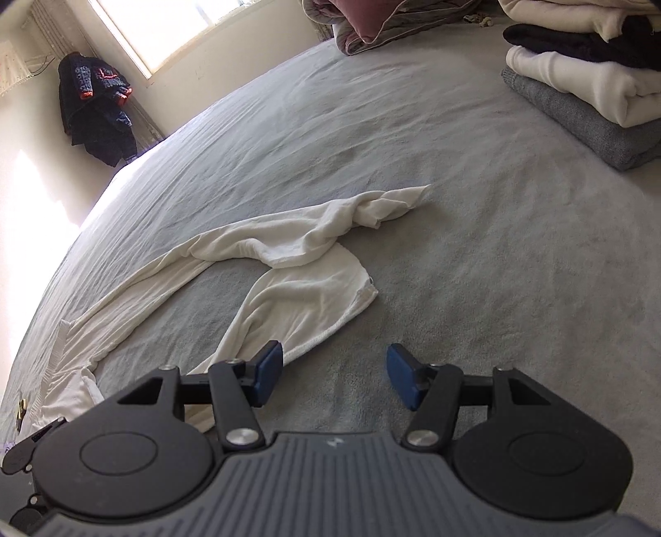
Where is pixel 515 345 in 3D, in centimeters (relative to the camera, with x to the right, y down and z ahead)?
(9.2, 3.6, 13.4)

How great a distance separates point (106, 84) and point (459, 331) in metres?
2.775

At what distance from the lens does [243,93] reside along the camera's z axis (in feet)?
3.440

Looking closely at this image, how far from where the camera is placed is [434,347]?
0.155 meters

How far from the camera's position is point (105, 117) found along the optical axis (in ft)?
5.438

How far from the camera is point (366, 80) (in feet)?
1.530

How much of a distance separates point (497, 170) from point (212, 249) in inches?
10.92

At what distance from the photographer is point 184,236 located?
398 millimetres

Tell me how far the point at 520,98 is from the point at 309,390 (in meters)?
0.354

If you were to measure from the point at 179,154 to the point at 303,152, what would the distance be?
0.665 metres

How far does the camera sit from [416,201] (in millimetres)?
222

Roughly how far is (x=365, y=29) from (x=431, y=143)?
50.8 cm

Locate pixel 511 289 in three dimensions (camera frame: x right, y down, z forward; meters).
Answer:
(0.100, 0.008, 0.152)

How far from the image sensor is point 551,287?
13.9 cm

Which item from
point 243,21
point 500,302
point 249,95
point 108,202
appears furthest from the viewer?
point 243,21

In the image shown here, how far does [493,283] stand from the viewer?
0.160m

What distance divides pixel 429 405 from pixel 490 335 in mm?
96

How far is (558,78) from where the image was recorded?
16.7 centimetres

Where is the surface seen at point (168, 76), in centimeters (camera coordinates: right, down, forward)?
(-136.7, -164.1, 189.2)

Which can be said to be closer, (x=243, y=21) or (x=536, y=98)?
(x=536, y=98)

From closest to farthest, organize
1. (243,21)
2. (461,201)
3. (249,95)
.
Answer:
(461,201) < (249,95) < (243,21)

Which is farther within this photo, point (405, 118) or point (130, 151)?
point (130, 151)

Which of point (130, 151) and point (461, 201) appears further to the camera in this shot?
point (130, 151)
